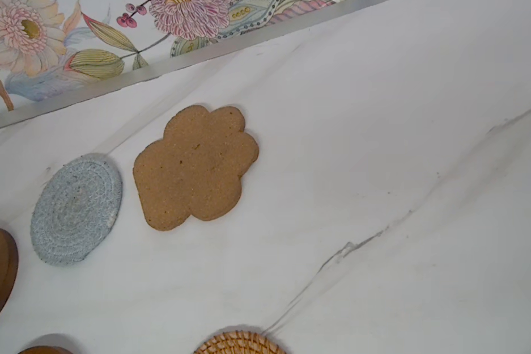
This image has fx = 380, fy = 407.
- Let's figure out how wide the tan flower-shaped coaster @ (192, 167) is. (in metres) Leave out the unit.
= 0.123
